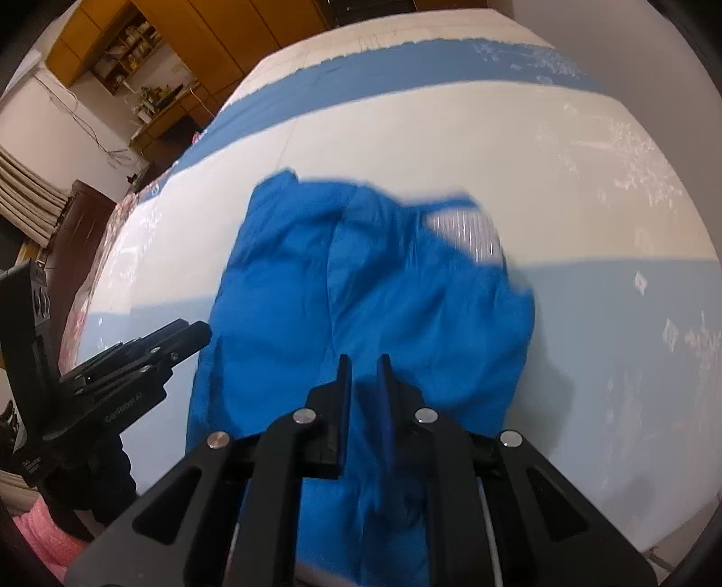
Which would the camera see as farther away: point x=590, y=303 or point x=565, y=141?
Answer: point x=565, y=141
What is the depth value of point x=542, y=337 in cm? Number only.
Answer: 19.2
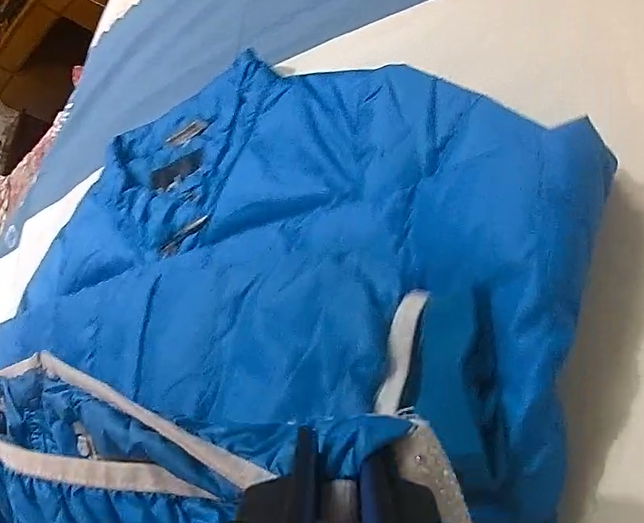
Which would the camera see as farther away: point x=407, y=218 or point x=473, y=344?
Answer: point x=407, y=218
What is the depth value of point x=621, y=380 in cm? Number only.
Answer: 16.1
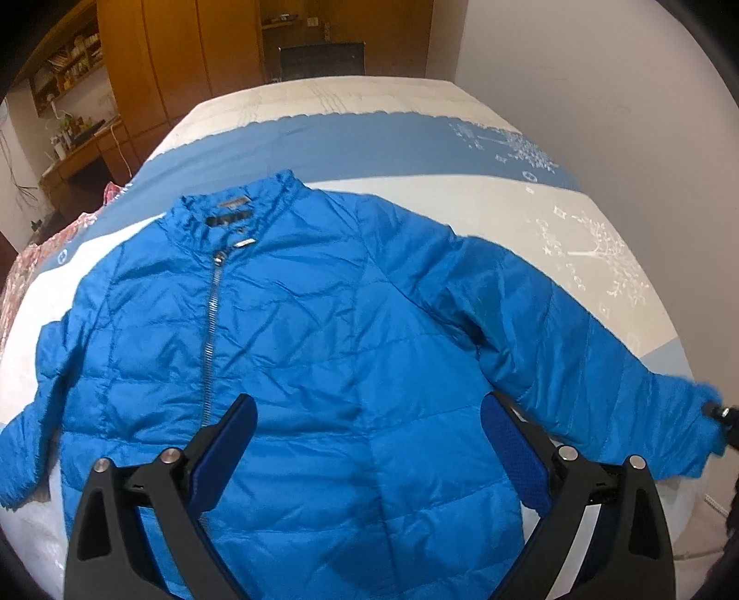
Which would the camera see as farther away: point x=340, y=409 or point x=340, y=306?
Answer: point x=340, y=306
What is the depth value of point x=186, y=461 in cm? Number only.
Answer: 6.2
